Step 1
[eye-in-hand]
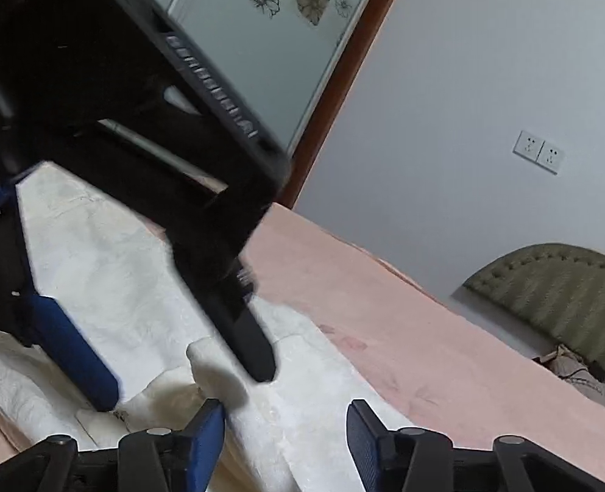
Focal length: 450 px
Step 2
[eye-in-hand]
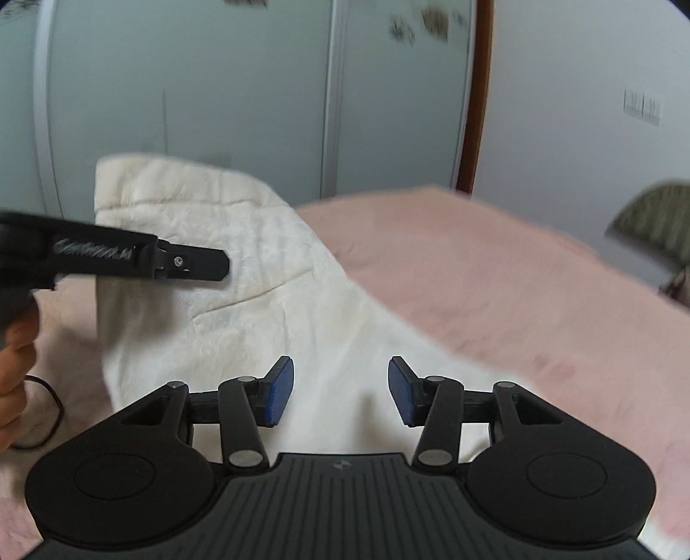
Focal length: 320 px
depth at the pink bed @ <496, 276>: 0.38 meters
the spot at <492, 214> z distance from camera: 0.56 meters
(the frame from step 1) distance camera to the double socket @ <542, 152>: 1.39 meters
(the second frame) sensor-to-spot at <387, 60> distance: 0.90 meters
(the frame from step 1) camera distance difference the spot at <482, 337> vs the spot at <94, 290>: 0.39 meters
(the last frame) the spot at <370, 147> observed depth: 1.05 meters
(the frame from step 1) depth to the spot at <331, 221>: 1.75 meters
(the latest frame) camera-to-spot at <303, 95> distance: 0.79 meters
